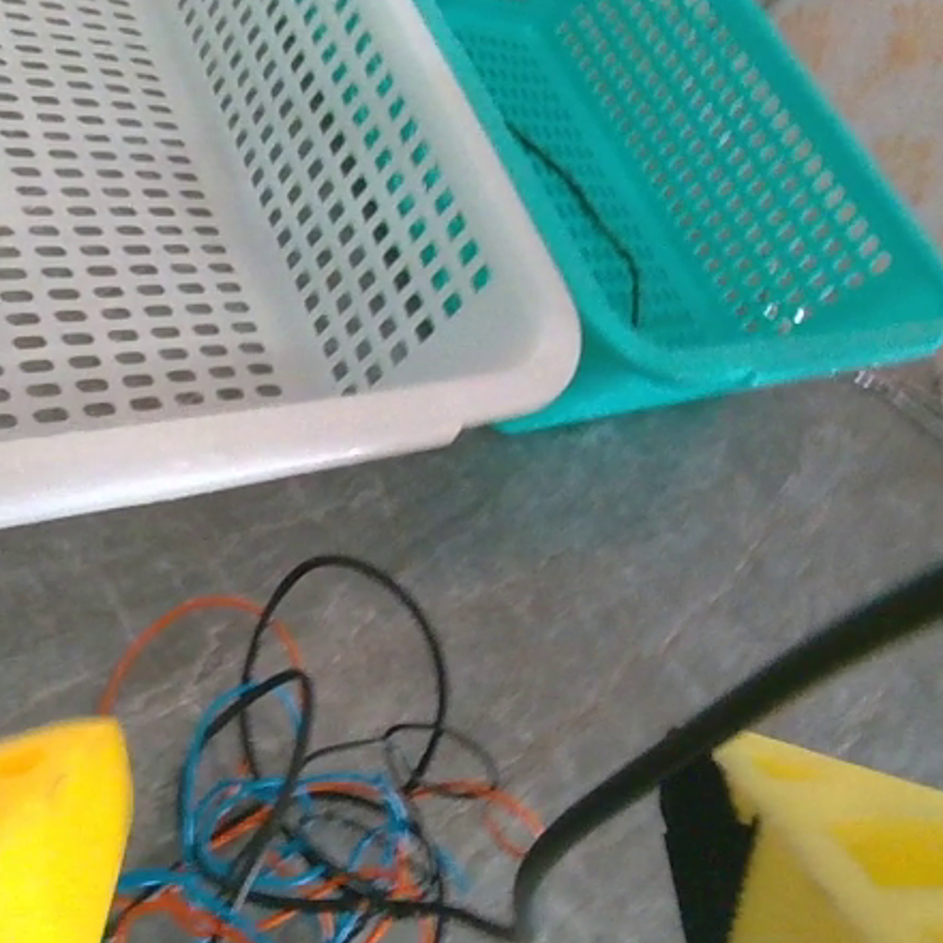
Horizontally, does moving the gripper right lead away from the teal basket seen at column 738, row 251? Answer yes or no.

No

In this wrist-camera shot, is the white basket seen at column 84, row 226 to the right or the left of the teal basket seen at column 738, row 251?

Left

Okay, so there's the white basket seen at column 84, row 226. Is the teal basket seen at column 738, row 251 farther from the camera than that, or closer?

Farther

